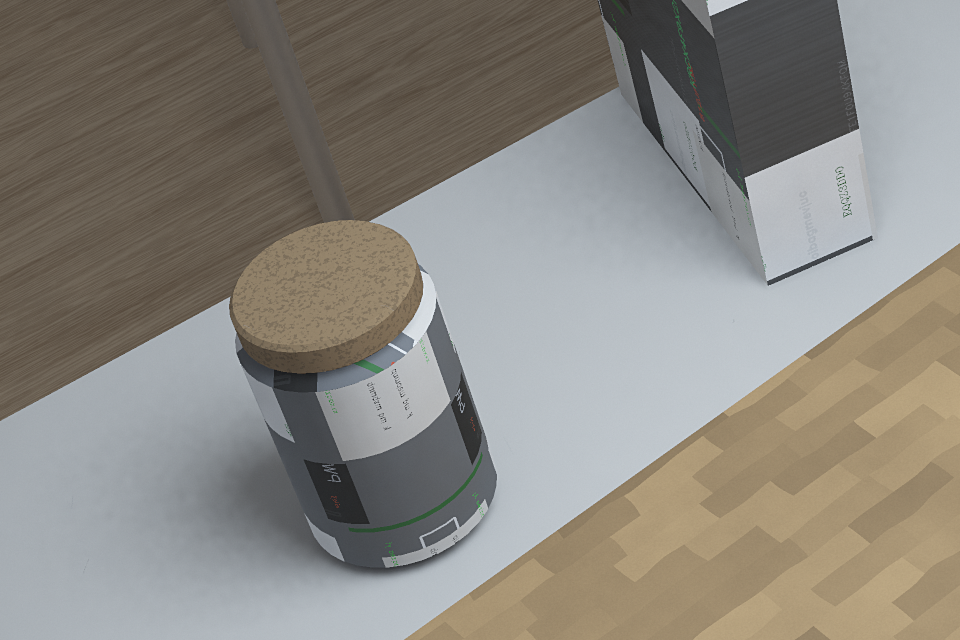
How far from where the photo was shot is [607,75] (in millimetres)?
2276

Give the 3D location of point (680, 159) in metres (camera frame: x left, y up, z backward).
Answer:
(-0.094, 0.075, -1.090)

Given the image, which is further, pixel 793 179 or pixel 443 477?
pixel 793 179

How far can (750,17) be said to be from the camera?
93.9cm

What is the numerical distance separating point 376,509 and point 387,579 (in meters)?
0.041

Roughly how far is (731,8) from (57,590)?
0.375m

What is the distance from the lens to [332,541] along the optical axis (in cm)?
95.2

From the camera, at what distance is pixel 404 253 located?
90.0cm

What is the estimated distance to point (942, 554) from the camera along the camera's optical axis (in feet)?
2.923

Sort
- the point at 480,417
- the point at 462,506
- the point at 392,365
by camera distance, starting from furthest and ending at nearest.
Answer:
the point at 480,417
the point at 462,506
the point at 392,365

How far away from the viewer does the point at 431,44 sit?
2.389m

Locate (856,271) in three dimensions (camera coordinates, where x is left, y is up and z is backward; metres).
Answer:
(-0.165, 0.021, -1.021)

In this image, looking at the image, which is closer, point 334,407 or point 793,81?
point 334,407

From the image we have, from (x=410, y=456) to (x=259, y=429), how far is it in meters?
0.145

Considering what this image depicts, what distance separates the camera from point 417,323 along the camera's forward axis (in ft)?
2.934

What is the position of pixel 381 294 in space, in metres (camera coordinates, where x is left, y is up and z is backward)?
(0.037, 0.010, -0.885)

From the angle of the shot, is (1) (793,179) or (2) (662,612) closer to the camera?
(2) (662,612)

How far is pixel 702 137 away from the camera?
102.9cm

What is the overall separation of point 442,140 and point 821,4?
1.327 m

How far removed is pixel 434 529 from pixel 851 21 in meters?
0.377

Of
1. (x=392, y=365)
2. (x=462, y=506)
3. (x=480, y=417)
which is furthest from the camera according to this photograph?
(x=480, y=417)

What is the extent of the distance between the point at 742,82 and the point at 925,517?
0.633 feet

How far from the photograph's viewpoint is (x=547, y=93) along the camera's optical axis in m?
2.278
